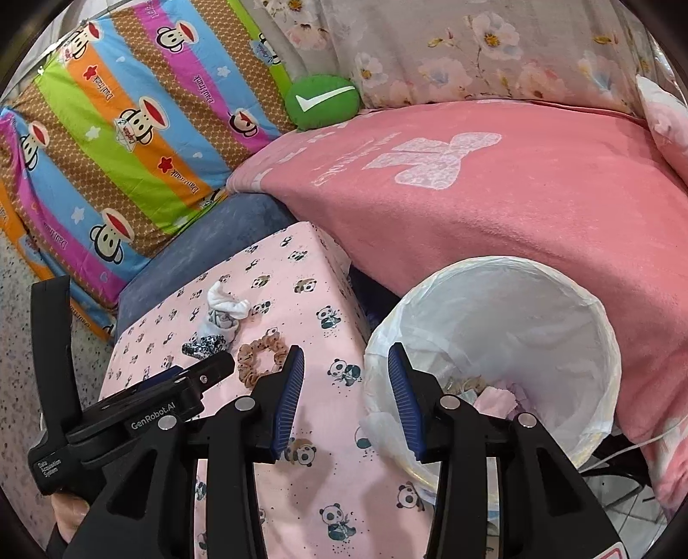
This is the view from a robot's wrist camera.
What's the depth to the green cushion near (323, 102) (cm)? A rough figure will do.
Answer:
98
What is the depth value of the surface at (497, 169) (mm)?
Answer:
336
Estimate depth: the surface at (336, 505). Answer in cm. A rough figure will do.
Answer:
16
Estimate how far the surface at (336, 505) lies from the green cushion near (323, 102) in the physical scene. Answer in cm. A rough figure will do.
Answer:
131
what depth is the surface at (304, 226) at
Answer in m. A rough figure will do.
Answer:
0.51
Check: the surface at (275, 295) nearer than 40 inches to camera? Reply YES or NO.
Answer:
YES
